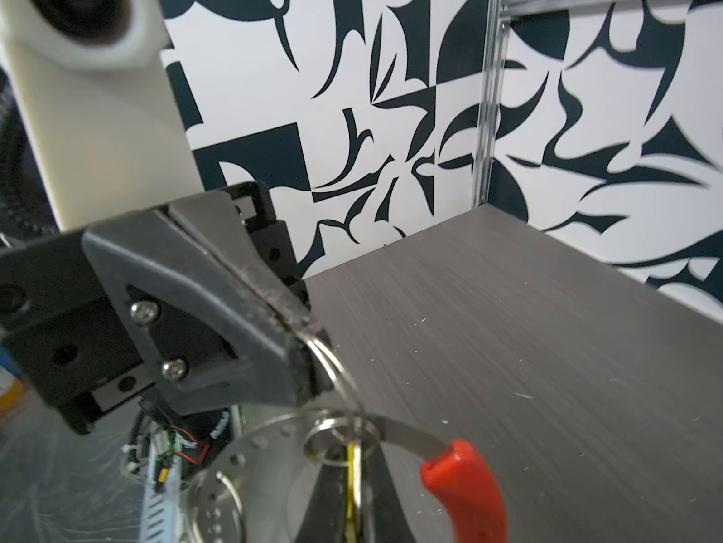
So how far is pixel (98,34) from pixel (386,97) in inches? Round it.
26 inches
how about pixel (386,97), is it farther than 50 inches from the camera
no
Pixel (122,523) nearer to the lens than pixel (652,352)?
yes
